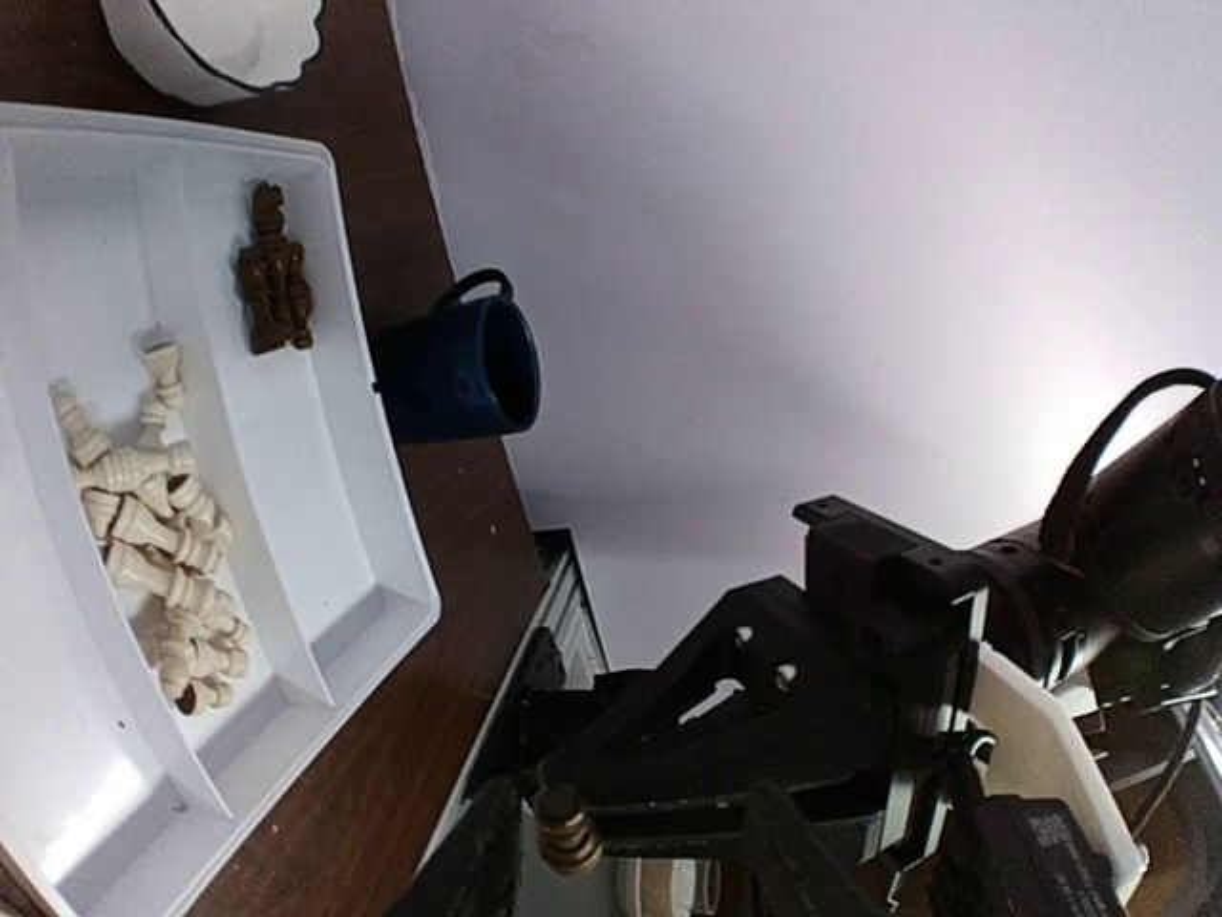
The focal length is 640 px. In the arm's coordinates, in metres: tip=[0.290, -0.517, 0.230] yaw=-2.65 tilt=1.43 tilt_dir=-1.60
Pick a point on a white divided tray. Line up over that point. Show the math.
White divided tray: pixel (128, 797)
Where the gripper would land: (36, 728)
Offset right in the picture ≈ 0.048 m
Offset up in the picture ≈ -0.013 m
Picture right, in the arm's axes = (cos(yaw), sin(yaw)) = (cos(-2.65), sin(-2.65)) = (-0.882, -0.472)
Picture up, in the arm's axes = (-sin(yaw), cos(yaw)) = (0.472, -0.882)
Move = offset right × picture right + offset up × picture up = 0.048 × (-0.882, -0.472) + (-0.013) × (0.472, -0.882) = (-0.048, -0.011) m
Target = tip + move = (0.290, -0.517) + (-0.048, -0.011) = (0.242, -0.528) m
Distance to move = √((-0.048)² + (-0.011)²) = 0.049 m
Lined up to begin with (within 0.02 m)? 0.049 ≥ 0.02, so no
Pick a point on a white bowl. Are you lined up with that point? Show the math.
White bowl: pixel (210, 71)
Where the gripper would land: (36, 728)
Offset right in the picture ≈ -0.094 m, after correcting for the viewing angle (in raw pixels, the point is right of the landing spot)
Offset up in the picture ≈ 0.248 m
Picture right, in the arm's axes = (cos(yaw), sin(yaw)) = (cos(-2.65), sin(-2.65)) = (-0.882, -0.472)
Picture up, in the arm's axes = (-sin(yaw), cos(yaw)) = (0.472, -0.882)
Move = offset right × picture right + offset up × picture up = -0.094 × (-0.882, -0.472) + 0.248 × (0.472, -0.882) = (0.200, -0.174) m
Target = tip + move = (0.290, -0.517) + (0.200, -0.174) = (0.490, -0.691) m
Distance to move = √(0.200² + (-0.174)²) = 0.265 m
Lined up (within 0.02 m)? 0.265 ≥ 0.02, so no
